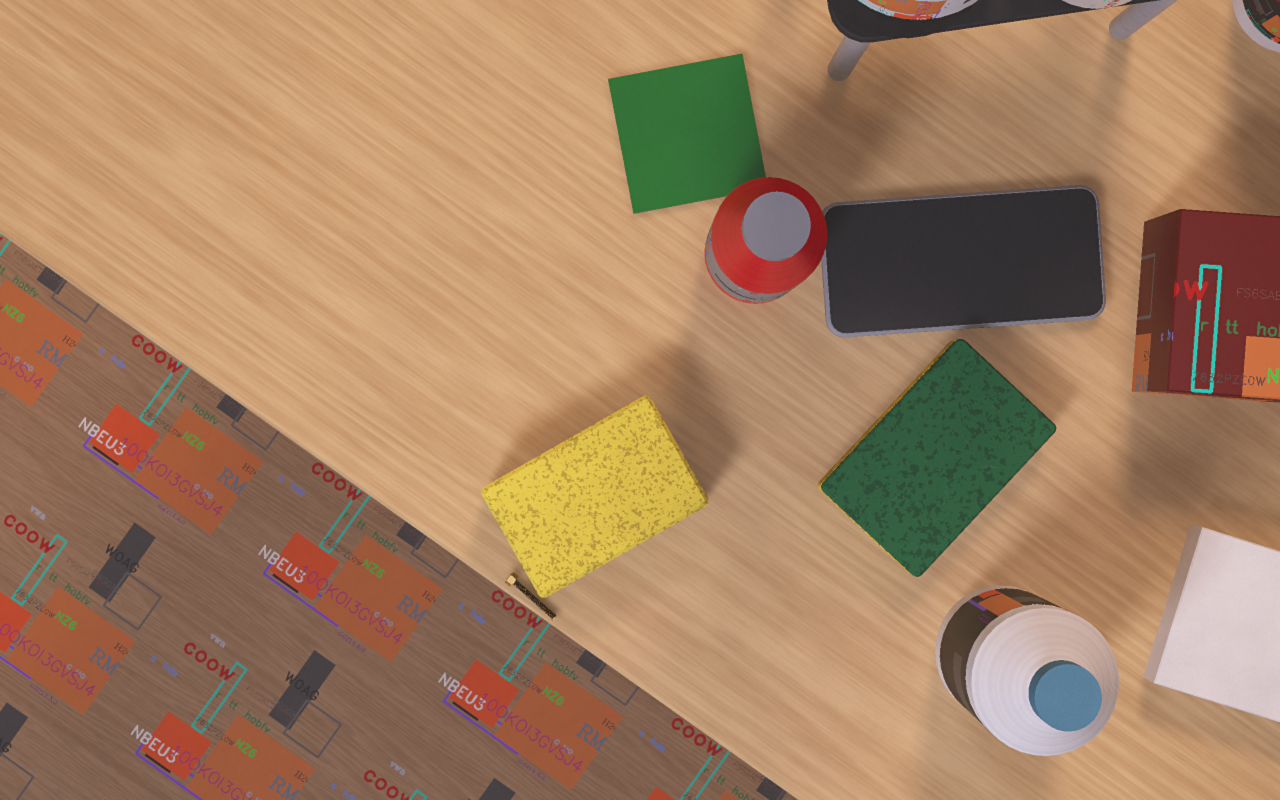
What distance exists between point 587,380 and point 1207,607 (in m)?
0.342

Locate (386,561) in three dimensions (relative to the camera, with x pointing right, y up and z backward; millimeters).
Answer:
(-236, -150, -1676)

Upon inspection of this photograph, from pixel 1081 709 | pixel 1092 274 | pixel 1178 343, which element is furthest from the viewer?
pixel 1092 274

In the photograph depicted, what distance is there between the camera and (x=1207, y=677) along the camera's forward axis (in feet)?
3.045

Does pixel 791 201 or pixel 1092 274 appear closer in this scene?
pixel 791 201

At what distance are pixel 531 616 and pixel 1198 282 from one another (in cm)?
91.3

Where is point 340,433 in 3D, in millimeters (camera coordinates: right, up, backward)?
(-158, -18, -950)

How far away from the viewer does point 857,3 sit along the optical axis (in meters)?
0.778

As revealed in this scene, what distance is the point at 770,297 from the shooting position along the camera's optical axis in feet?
2.934

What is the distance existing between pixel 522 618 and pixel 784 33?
0.848 metres

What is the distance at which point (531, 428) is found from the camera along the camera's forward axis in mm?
950

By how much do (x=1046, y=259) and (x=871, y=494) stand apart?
0.508 ft

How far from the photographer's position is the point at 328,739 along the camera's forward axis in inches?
65.98

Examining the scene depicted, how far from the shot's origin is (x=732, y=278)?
2.779 ft

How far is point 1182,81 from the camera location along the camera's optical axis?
95.0 centimetres

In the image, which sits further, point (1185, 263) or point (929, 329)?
point (929, 329)

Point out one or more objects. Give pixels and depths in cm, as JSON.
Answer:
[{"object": "bottle", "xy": [765, 240], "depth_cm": 80.2}, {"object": "bolt", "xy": [524, 590], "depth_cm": 94.5}]

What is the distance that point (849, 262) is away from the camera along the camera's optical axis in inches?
37.07
